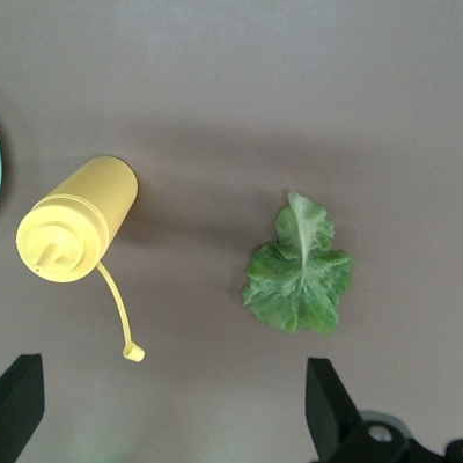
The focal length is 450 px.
If the camera image is displayed rotated a half-turn, which side, right or left, would the leaf at x=296, y=277 be on relative to the yellow squeeze bottle at x=65, y=234?
[A] right [B] left
Answer:
B
If the camera were centred on the leaf at x=296, y=277 and should pan to centre the yellow squeeze bottle at x=65, y=234, which pan direction would be an error, right or left?
[A] right [B] left
Answer:
A
If the leaf at x=296, y=277 were moved to exactly where the yellow squeeze bottle at x=65, y=234 is, would it look bigger in the photo?
[A] no [B] yes
Answer:
B
